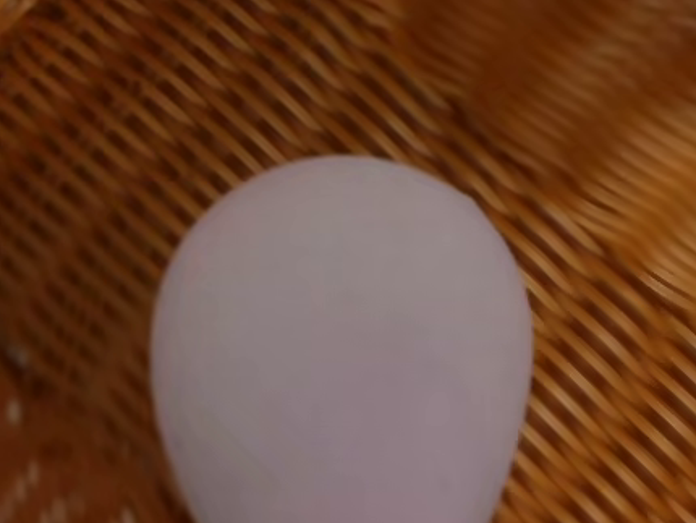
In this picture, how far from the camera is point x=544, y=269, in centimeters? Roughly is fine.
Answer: 22
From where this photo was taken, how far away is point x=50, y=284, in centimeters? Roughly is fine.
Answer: 22
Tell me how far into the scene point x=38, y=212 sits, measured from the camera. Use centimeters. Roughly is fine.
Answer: 22
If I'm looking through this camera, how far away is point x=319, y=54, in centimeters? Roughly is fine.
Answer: 22
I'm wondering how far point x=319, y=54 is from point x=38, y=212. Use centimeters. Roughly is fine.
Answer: 7
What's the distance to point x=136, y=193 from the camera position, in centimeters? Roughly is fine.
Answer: 22
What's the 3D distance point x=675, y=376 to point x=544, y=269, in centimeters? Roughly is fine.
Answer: 4
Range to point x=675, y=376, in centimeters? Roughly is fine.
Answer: 22
